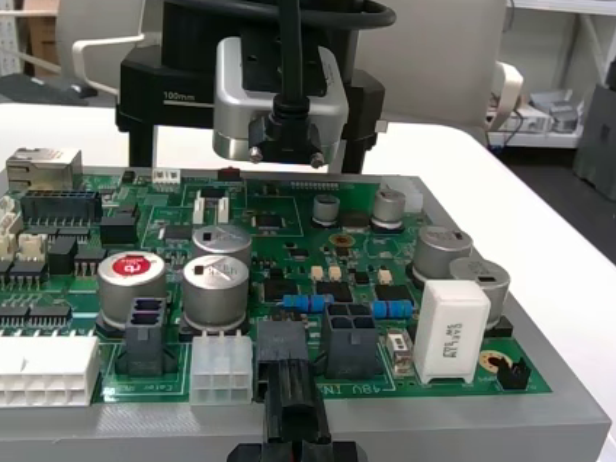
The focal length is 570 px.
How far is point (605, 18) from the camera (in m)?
2.73
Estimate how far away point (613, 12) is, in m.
2.60
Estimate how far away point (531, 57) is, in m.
2.90
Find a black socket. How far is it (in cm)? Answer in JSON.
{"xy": [279, 345], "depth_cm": 14.0}
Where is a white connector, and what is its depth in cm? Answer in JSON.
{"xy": [34, 372], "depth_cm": 12.6}
